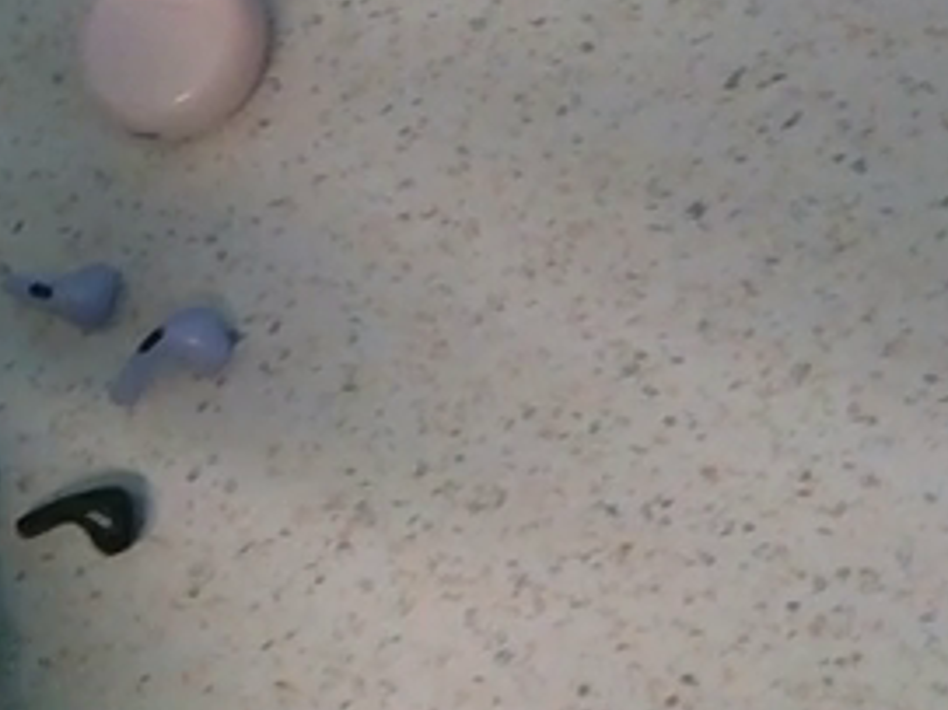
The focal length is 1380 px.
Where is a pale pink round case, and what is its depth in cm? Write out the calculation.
Pixel: (176, 40)
Edge pixels: (82, 45), (271, 45)
Size in pixels = 271 - 82 = 189 px
Real size: about 4.9 cm
Distance from the camera = focal length * real size / size in pixels = 1380 * 4.9 / 189 = 35.8 cm
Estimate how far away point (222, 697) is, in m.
0.307
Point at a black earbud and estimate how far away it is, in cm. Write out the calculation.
Pixel: (85, 512)
Edge pixels: (19, 519), (145, 519)
Size in pixels = 145 - 19 = 126 px
Real size: about 3.2 cm
Distance from the camera = focal length * real size / size in pixels = 1380 * 3.2 / 126 = 35.0 cm
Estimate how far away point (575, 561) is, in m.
0.290
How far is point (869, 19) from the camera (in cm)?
30.0
